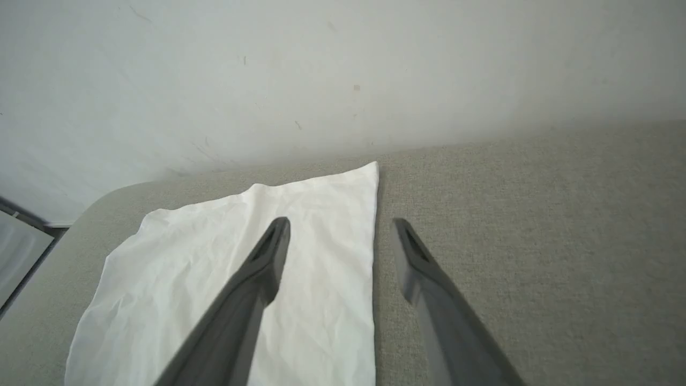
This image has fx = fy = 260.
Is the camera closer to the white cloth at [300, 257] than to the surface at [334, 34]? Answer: Yes.
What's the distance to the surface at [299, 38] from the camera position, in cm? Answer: 35.6 centimeters.
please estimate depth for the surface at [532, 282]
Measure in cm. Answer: 19.3 centimeters.
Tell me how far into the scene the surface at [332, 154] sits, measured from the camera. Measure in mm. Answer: 509 millimeters.
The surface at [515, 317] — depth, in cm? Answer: 18.3 centimeters.
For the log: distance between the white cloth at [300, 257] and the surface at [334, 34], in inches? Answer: 11.2 inches.
